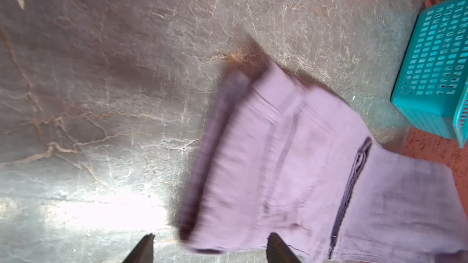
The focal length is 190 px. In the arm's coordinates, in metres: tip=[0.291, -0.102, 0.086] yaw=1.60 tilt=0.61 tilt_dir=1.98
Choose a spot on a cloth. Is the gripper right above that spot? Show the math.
Cloth: at (295, 172)
Where the gripper would land: (158, 183)
Error right in the image ≈ 0.173 m
Error up in the image ≈ -0.030 m (measured parallel to the ground, though from here the point appears above the landing spot)
Image right, in the arm's axes = (cos(yaw), sin(yaw)) = (cos(1.60), sin(1.60)) = (-0.029, 1.000)
Image up, in the arm's axes = (-sin(yaw), cos(yaw)) = (-1.000, -0.029)
Move = error right * image right + error up * image up = 0.173 * (-0.029, 1.000) + (-0.030) * (-1.000, -0.029) = (0.025, 0.174) m
New position = tip + move = (0.291, -0.102) + (0.025, 0.174) = (0.316, 0.072) m
Distance to move = sqrt(0.025^2 + 0.174^2) = 0.176 m
Lined up (within 0.02 m)? 0.176 >= 0.02, so no
